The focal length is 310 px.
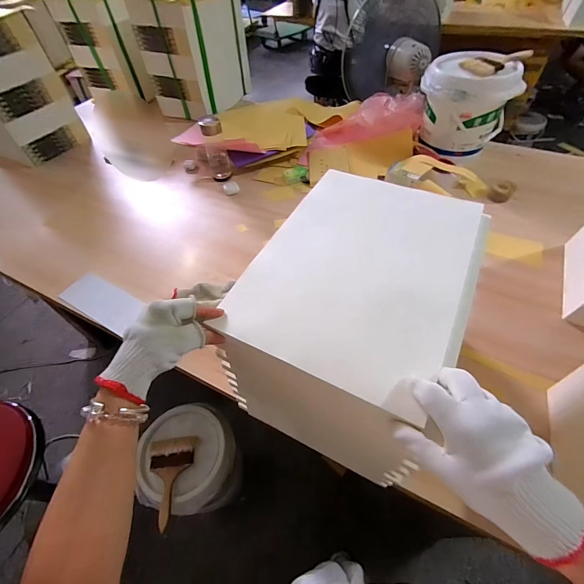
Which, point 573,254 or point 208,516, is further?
point 208,516

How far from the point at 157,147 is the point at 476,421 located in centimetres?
189.1

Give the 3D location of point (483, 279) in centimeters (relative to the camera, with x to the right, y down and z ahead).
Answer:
(51.4, -3.5, 84.4)

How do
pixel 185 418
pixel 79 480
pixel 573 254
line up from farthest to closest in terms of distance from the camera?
pixel 185 418
pixel 573 254
pixel 79 480

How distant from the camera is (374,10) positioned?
6.350ft

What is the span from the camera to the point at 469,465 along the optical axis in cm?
25.0

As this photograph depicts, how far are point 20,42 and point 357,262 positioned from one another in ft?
4.722

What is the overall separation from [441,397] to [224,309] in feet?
0.828

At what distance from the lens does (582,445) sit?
462 millimetres

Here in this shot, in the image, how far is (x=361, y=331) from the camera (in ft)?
1.272

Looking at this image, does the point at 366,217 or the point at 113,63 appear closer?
the point at 366,217

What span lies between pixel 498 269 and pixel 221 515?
124.6cm

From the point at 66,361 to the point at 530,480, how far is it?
6.445ft

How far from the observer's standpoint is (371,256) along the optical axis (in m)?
0.452

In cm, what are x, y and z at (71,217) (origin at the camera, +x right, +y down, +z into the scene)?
(-94.5, -32.0, 134.7)

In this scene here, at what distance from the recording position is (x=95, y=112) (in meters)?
1.461

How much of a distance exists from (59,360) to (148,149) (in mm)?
1192

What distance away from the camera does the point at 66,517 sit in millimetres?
269

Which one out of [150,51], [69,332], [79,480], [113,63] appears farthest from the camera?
[69,332]

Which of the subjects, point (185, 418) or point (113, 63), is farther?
point (113, 63)

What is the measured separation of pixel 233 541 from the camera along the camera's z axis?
114.7 cm

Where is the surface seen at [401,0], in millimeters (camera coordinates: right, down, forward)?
(676, -1809, 1948)

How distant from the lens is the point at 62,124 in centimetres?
125.9
